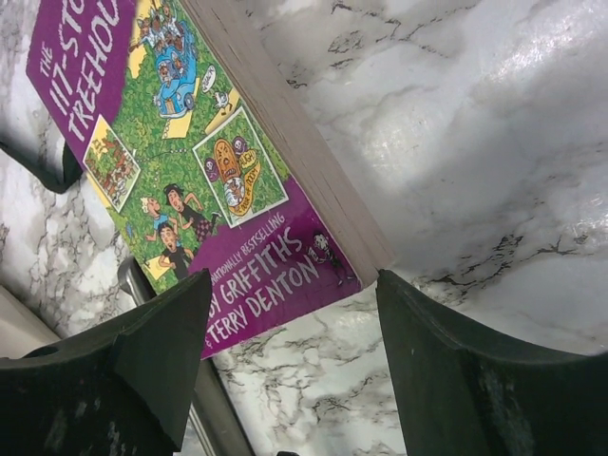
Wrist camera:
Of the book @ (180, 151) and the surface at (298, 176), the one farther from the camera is the book @ (180, 151).
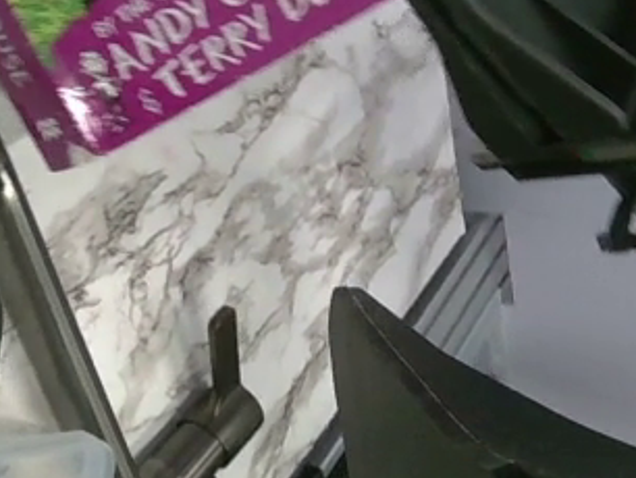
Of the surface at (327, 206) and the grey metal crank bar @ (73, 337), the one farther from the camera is the surface at (327, 206).
